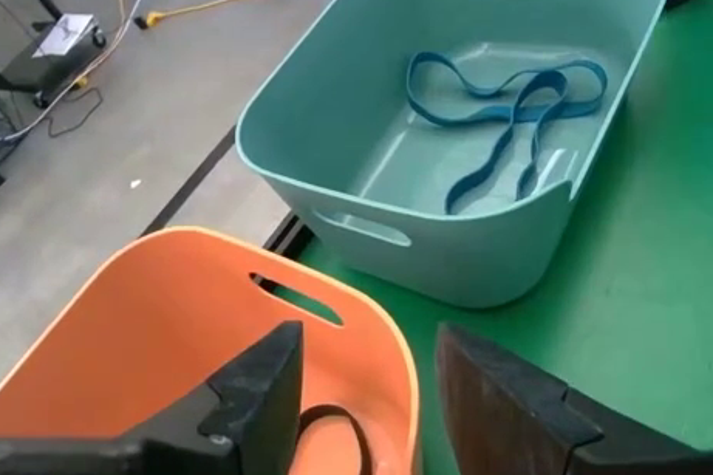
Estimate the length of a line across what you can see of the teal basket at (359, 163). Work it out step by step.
Actual span ≈ 21.0 cm
Edge pixels: (308, 31), (592, 158)
Apparent span = √((592 - 308)² + (158 - 31)²) = 311 px
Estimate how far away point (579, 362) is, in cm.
27.3
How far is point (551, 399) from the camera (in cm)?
6.8
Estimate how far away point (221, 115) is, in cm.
199.5
